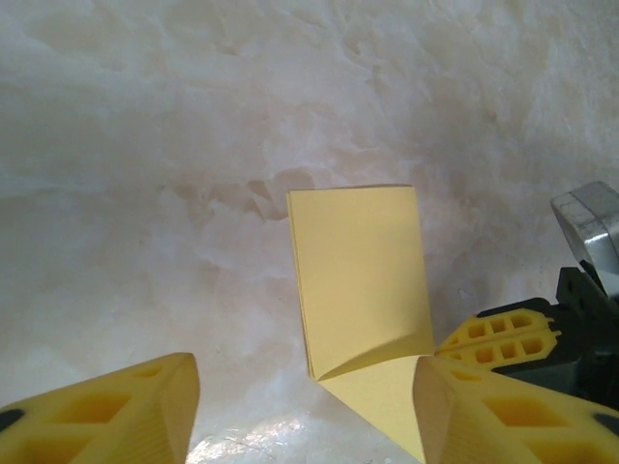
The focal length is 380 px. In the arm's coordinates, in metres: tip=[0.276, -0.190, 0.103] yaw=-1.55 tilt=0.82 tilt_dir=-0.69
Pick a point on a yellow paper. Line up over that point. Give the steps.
Yellow paper: pixel (355, 236)
Where the gripper would land: (187, 334)
Gap right in the image ≈ 0.095 m
Gap up in the image ≈ 0.051 m
Image right, in the arm's axes = (cos(yaw), sin(yaw)) = (cos(-1.55), sin(-1.55)) = (0.021, -1.000)
Image up, in the arm's axes = (-sin(yaw), cos(yaw)) = (1.000, 0.021)
Move = gap right × image right + gap up × image up = 0.095 × (0.021, -1.000) + 0.051 × (1.000, 0.021) = (0.053, -0.094) m
Target = tip + move = (0.276, -0.190) + (0.053, -0.094) = (0.329, -0.284) m
Length of the move = √(0.053² + (-0.094)²) = 0.108 m
Lined up to begin with (within 0.02 m)? 0.108 ≥ 0.02, so no
